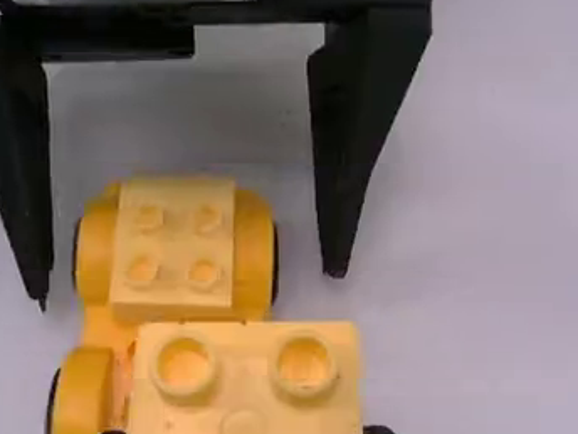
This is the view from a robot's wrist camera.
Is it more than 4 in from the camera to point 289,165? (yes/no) yes
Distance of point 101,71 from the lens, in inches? It's 9.8 in away.
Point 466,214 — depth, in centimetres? Its depth is about 23.6 cm.
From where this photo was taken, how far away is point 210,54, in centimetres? 25.8 cm.
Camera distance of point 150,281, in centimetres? 17.0 cm or so.
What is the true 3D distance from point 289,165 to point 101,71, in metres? roughly 0.081 m
